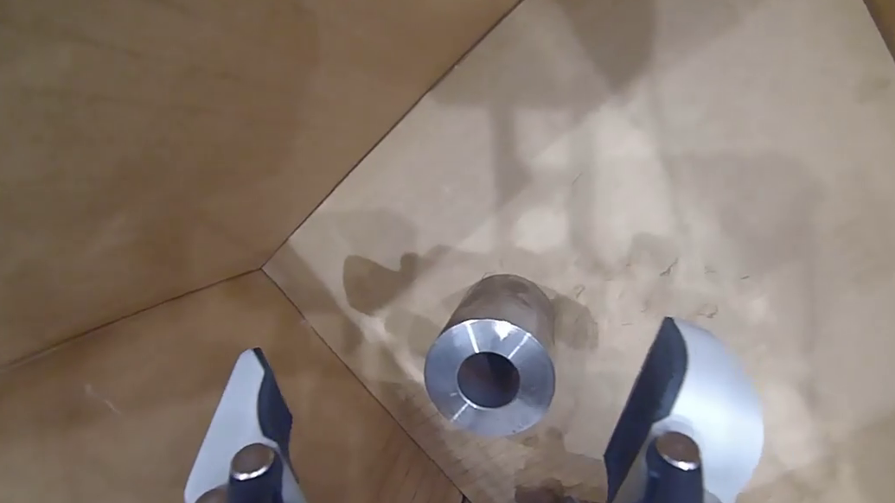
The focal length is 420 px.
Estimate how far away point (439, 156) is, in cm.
15.1
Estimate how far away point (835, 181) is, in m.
0.131
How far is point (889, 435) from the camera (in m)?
0.158
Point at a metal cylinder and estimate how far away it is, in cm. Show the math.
Location: (491, 378)
Endpoints: (427, 355), (550, 355)
Size in pixels = 550 - 427 = 123 px
Actual size: about 3.6 cm
Distance = focal length * actual size / size in pixels = 420 * 3.6 / 123 = 12.3 cm
